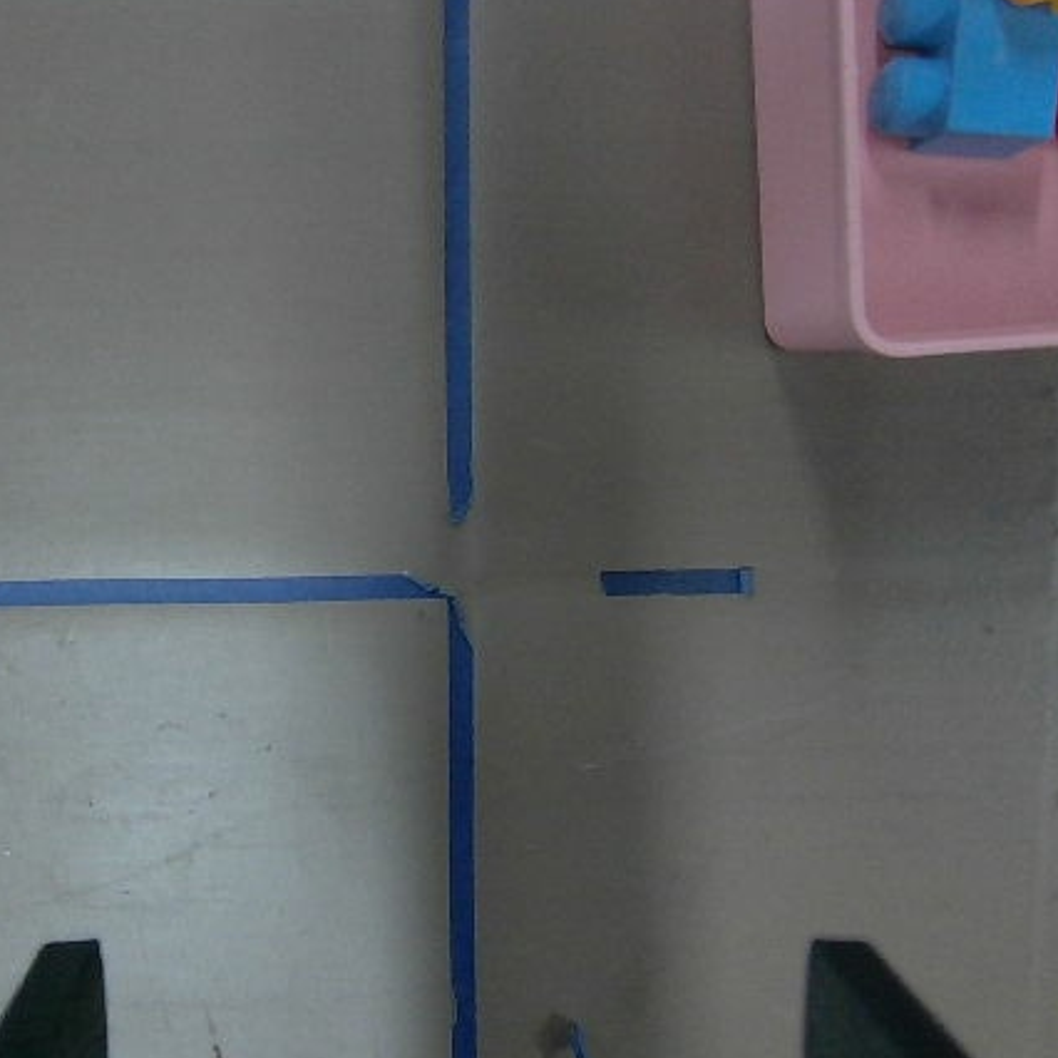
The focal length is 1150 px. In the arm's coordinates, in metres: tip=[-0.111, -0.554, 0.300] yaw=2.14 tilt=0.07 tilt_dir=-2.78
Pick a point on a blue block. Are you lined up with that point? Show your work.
Blue block: at (972, 83)
Where the gripper would land: (401, 657)
Error right in the picture ≈ 0.207 m
Error up in the picture ≈ 0.206 m
Picture right, in the arm's axes = (cos(yaw), sin(yaw)) = (cos(2.14), sin(2.14)) = (-0.539, 0.842)
Picture up, in the arm's axes = (-sin(yaw), cos(yaw)) = (-0.842, -0.539)
Move = error right × picture right + error up × picture up = 0.207 × (-0.539, 0.842) + 0.206 × (-0.842, -0.539) = (-0.285, 0.063) m
New position = tip + move = (-0.111, -0.554) + (-0.285, 0.063) = (-0.396, -0.491) m
Length of the move = √((-0.285)² + 0.063²) = 0.292 m
Lined up (within 0.02 m)? 0.292 ≥ 0.02, so no
